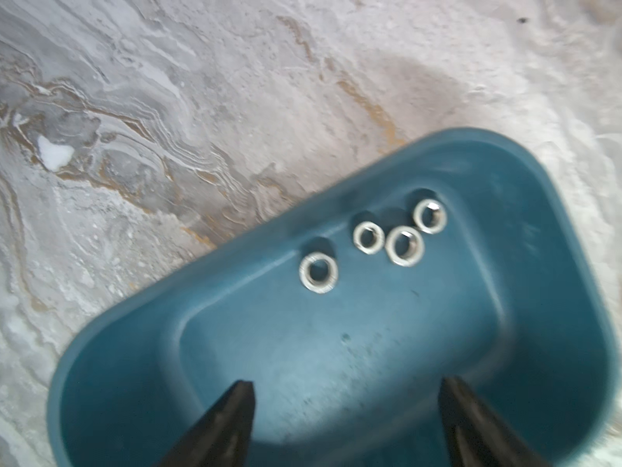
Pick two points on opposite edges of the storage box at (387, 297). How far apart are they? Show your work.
Real size ≈ 21.0 cm
Edge pixels: (130, 297), (600, 297)
Size in the image = 600 − 130 = 470 px
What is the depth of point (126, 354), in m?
0.138
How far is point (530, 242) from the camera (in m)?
0.142
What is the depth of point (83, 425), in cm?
11.7
